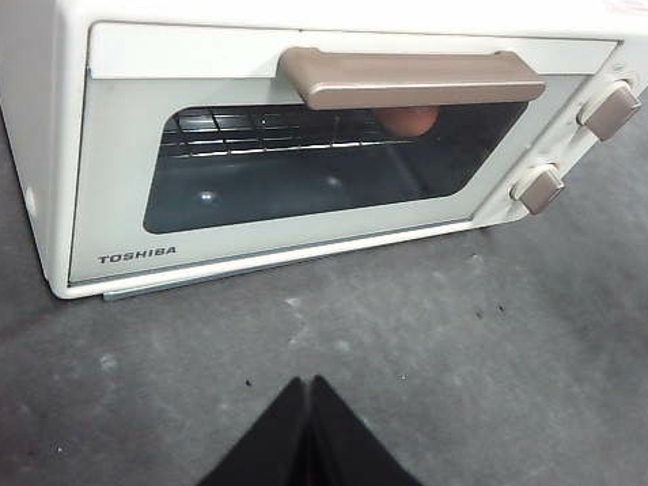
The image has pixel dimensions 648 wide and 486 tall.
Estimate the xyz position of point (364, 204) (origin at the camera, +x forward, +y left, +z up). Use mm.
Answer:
(395, -26, 25)

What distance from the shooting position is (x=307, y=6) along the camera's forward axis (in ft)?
0.81

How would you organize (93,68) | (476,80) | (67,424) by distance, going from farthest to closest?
(67,424)
(476,80)
(93,68)

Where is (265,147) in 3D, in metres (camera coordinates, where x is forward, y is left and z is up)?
(0.471, 0.045, 0.073)

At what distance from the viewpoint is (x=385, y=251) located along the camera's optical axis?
0.47 m

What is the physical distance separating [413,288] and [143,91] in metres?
0.28

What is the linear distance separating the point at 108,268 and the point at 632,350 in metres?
0.41

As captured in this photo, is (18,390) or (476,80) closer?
(476,80)

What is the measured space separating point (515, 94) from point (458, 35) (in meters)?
0.04

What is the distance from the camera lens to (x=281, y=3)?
0.791 feet

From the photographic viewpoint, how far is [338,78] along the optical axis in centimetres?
24.7

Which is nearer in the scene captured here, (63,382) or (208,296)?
(63,382)

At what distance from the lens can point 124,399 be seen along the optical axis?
1.079 ft

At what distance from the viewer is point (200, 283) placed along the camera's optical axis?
0.39 m

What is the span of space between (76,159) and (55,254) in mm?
68

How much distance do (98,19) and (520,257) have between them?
0.41 metres

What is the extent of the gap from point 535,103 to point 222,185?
0.690 feet

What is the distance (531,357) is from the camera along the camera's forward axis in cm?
45.6

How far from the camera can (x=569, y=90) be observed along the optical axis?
372 mm

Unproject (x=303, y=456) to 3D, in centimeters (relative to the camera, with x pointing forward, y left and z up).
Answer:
(10.8, 0.4, -3.7)

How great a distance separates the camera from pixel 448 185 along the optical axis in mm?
446

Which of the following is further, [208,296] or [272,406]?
[208,296]

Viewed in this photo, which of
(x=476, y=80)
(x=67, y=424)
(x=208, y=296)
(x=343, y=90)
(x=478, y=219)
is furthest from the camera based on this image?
(x=478, y=219)
